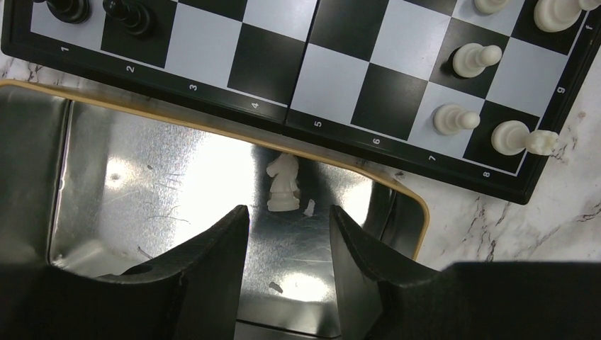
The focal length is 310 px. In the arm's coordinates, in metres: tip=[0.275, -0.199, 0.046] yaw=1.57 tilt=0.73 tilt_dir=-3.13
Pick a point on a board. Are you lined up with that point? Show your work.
Board: pixel (326, 71)
Spot straight below the gripper: (290, 204)
Error right in the picture ≈ 0.019 m
Error up in the picture ≈ 0.068 m
Picture right, in the arm's axes = (cos(yaw), sin(yaw)) = (cos(1.57), sin(1.57)) = (0.001, 1.000)
Picture up, in the arm's axes = (-sin(yaw), cos(yaw)) = (-1.000, 0.001)
Move = error right × picture right + error up × picture up = 0.019 × (0.001, 1.000) + 0.068 × (-1.000, 0.001) = (-0.068, 0.019) m
Goal = tip + move = (0.275, -0.199) + (-0.068, 0.019) = (0.207, -0.180) m
Length of the move = √((-0.068)² + 0.019²) = 0.071 m
Lined up (within 0.02 m)? 0.071 ≥ 0.02, so no
